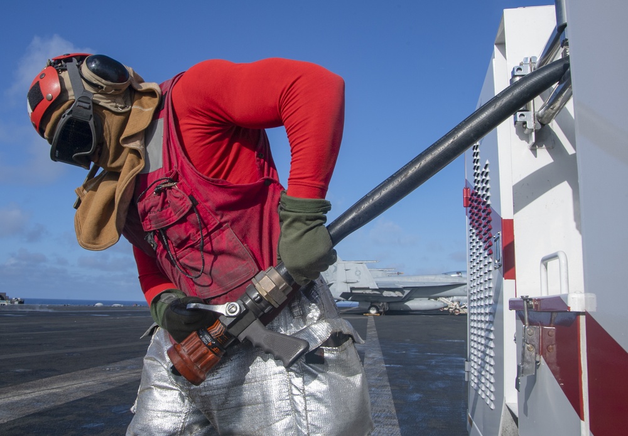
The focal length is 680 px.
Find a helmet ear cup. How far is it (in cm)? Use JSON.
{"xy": [107, 69], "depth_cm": 141.6}
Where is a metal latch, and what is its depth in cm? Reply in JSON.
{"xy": [534, 345], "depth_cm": 136.2}
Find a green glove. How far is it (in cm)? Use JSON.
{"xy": [304, 238], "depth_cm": 131.2}
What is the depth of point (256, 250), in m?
1.444
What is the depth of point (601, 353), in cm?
108.8
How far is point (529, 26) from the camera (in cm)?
182.8
